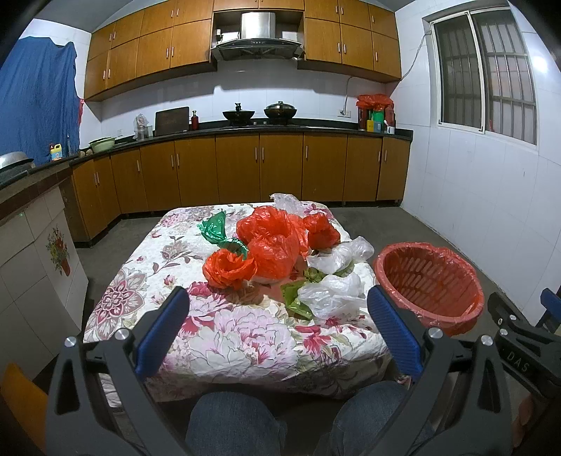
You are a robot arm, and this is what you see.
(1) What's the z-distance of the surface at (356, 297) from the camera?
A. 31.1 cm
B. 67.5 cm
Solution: A.
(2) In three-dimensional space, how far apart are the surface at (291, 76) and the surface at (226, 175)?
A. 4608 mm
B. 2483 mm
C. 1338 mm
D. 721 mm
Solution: C.
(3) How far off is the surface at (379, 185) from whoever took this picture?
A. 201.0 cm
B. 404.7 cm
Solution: A.
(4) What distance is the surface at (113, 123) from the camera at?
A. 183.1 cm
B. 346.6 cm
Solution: A.
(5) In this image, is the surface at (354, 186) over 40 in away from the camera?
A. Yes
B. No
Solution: A.
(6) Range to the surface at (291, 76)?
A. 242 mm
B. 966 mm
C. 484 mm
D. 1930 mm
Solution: D.
